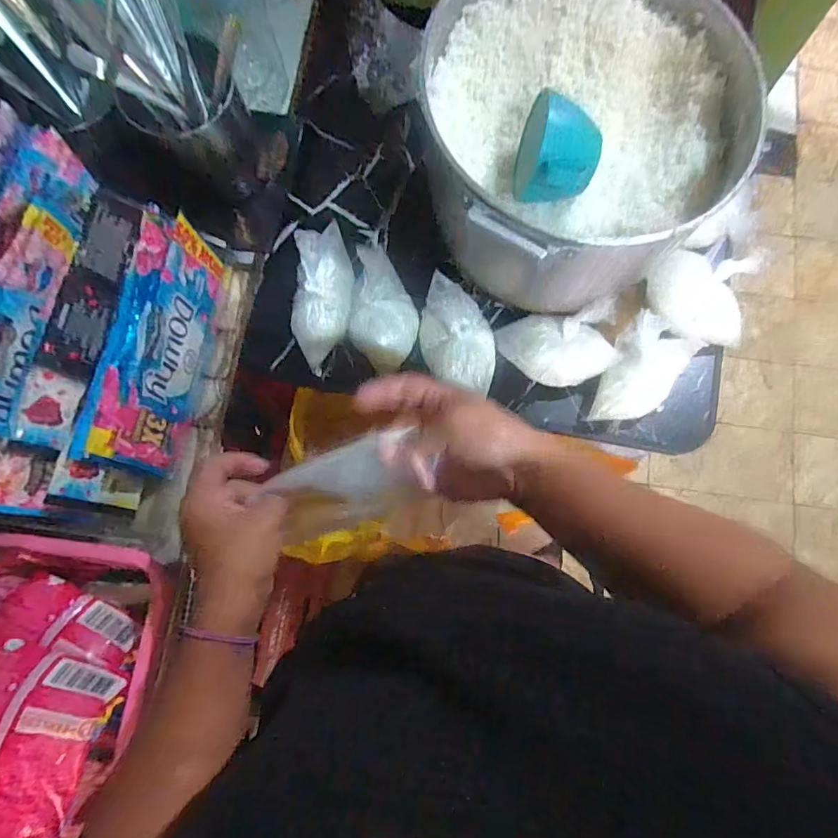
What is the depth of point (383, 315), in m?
0.500
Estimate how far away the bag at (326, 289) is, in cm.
53.2
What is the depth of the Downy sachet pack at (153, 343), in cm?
44.7
